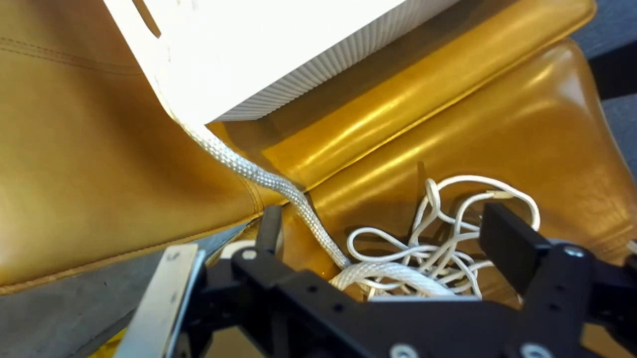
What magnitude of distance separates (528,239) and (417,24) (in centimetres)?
32.0

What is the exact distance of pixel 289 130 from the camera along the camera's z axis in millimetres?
426

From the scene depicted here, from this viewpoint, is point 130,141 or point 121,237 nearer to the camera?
point 121,237

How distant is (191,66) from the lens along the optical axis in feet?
0.945

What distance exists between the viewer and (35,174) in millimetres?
228

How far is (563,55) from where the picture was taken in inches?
15.06

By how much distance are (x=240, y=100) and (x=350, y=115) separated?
164mm

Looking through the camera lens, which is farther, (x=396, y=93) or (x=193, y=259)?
(x=396, y=93)

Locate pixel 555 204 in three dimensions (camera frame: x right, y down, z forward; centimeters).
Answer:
(25.8, 2.6, 40.0)

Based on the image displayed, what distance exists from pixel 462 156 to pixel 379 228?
0.124 meters

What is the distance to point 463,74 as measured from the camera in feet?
1.299

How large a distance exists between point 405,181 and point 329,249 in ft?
0.387

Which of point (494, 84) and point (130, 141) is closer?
point (130, 141)

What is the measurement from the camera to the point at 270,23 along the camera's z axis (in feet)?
0.906

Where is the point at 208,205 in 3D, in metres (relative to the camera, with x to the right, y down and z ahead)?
(-0.106, 0.024, 0.349)

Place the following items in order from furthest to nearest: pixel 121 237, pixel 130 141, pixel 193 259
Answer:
pixel 130 141 > pixel 121 237 > pixel 193 259

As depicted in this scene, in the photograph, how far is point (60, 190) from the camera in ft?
0.771

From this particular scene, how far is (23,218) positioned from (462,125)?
38.9 cm

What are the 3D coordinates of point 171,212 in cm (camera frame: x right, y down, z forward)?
(-12.4, 2.7, 30.7)

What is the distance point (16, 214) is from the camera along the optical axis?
20.4 centimetres

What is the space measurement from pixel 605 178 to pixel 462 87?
0.181 meters

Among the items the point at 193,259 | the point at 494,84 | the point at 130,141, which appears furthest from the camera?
the point at 494,84

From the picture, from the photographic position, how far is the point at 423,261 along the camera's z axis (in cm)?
41.9
